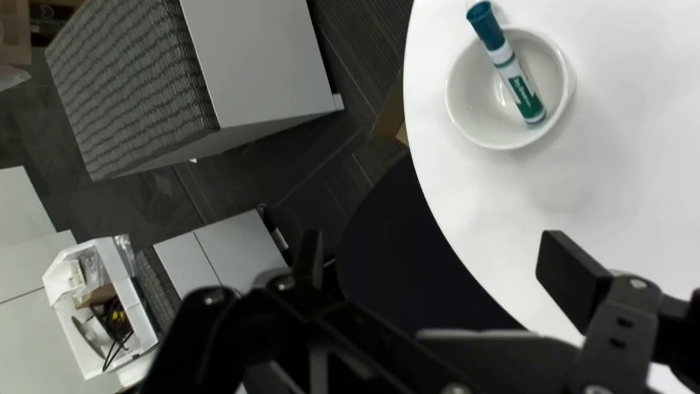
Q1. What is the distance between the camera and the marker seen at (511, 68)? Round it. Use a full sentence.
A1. Relative to the camera, the marker seen at (511, 68) sits at a depth of 31 cm.

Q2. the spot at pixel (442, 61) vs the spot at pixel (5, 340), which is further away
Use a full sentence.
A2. Between the spot at pixel (442, 61) and the spot at pixel (5, 340), the more distant from the lens is the spot at pixel (5, 340).

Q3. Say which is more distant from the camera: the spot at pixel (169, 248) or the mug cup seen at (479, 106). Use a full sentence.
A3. Ranking the spot at pixel (169, 248) and the mug cup seen at (479, 106) by depth, the farther comes out as the spot at pixel (169, 248).

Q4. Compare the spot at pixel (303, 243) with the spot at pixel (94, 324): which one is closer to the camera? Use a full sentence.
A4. Depth-wise, of the spot at pixel (303, 243) and the spot at pixel (94, 324), the nearer is the spot at pixel (303, 243).

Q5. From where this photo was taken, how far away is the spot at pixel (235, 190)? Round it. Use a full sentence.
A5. The distance between the lens and the spot at pixel (235, 190) is 180 cm.

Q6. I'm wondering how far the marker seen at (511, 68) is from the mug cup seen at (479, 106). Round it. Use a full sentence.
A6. The distance from the mug cup seen at (479, 106) to the marker seen at (511, 68) is 5 cm.

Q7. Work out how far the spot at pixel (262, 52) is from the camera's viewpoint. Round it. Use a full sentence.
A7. In this image, the depth of the spot at pixel (262, 52) is roughly 109 cm.

